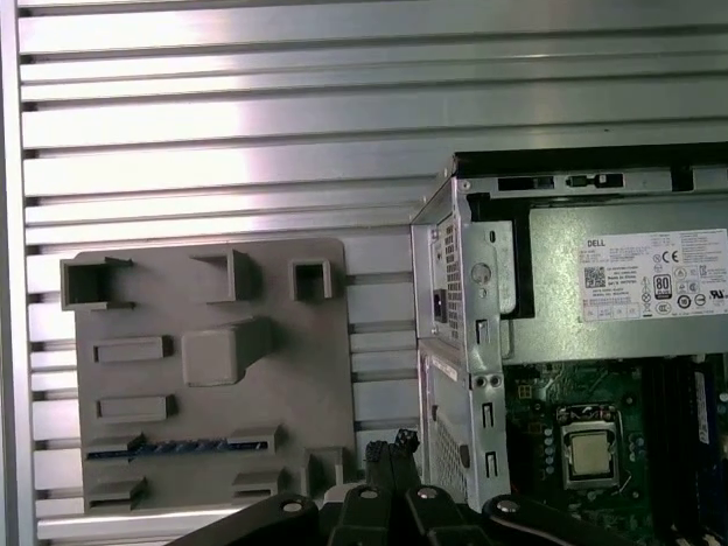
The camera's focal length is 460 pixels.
- How far does the grey tray at (211,299) lie from the point of view of this shot in centimetres?
= 33
- Length of the straight line joining the grey tray at (211,299) and the table at (223,135) in centimetres?
= 14
- Looking at this photo, would you say the surface at (526,247) is nearer to the camera than the surface at (504,93)? Answer yes or no.
= Yes.
- For the log: distance between the surface at (88,48) and the surface at (312,153) in centimetres?
= 21
- Can you tell how far the table at (223,135) is from the camera in centimetres?
= 38
- Please tell me the depth of the surface at (305,162) as seen from the camera. [centimetres]
= 38
- In this picture, how far from the camera is the surface at (588,512) in centimetres?
= 36
